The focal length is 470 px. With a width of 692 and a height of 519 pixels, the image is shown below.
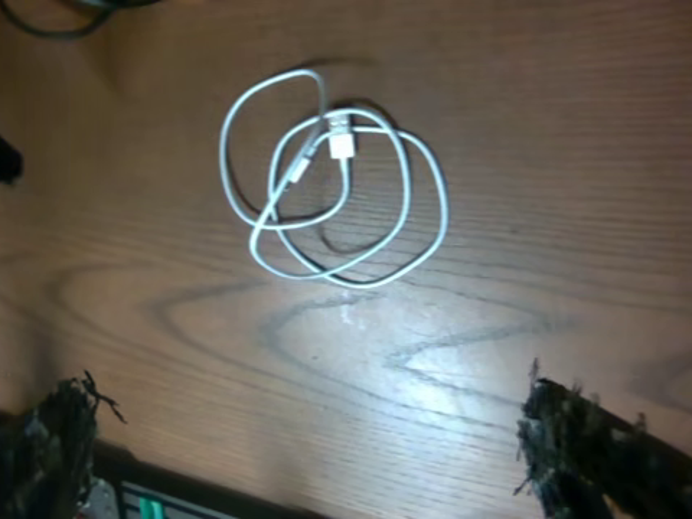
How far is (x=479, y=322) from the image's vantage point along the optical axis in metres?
0.295

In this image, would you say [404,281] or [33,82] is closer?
[404,281]

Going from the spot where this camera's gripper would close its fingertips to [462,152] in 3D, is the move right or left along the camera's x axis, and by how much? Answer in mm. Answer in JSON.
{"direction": "right", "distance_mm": 74}

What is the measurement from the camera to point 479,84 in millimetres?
255

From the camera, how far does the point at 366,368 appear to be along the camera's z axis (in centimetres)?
32.6

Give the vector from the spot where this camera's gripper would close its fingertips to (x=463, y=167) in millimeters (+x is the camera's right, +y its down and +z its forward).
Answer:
(75, -86, 176)

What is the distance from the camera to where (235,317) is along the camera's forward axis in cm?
34.3

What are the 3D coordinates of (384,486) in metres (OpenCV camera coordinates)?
(0.028, 0.169, 0.352)

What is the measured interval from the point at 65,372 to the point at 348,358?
0.282 m

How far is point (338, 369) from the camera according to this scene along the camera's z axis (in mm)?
333

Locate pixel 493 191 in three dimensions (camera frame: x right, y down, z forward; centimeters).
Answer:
(8.1, -3.8, 27.0)

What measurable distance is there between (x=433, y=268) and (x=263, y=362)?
0.147 meters

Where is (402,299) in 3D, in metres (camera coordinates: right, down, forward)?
(0.035, 0.025, 0.303)

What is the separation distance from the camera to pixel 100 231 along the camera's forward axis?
35.3cm

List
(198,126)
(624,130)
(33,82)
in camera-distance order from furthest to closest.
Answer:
(33,82) > (198,126) > (624,130)

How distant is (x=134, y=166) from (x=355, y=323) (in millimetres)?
194

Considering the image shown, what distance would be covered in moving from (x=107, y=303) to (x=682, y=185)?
1.290 ft

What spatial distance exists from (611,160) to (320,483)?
29.9 cm

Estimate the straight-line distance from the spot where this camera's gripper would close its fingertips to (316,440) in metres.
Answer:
0.283

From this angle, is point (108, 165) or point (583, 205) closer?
point (583, 205)

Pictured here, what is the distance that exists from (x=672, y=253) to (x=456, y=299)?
4.34 inches

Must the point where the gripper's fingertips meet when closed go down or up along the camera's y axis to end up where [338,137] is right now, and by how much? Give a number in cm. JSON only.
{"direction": "up", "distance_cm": 10.6}

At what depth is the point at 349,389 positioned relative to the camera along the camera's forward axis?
0.335 metres

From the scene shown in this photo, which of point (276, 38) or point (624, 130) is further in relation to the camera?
point (276, 38)

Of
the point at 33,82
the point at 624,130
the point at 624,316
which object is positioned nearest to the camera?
the point at 624,130

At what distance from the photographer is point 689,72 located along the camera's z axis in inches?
9.13

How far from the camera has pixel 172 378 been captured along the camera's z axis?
0.379 meters
